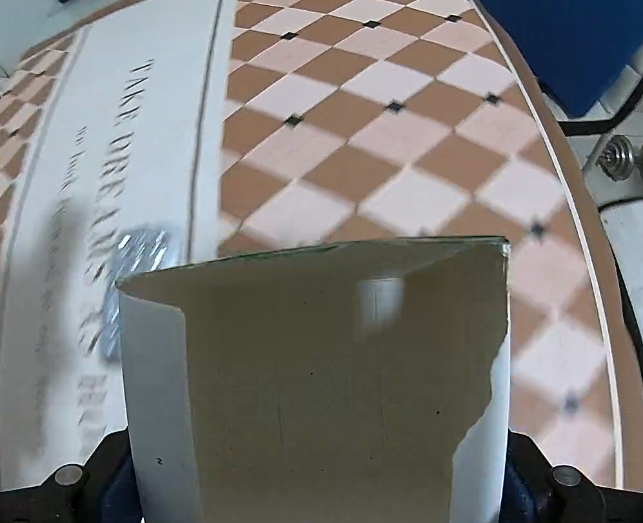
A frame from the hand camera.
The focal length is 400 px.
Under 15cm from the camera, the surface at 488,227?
nope
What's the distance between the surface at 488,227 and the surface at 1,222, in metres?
Around 0.487m.
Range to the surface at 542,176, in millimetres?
Around 264mm.
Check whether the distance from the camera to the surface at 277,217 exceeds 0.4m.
nope
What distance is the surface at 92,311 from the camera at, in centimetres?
Somewhere near 28.1cm.
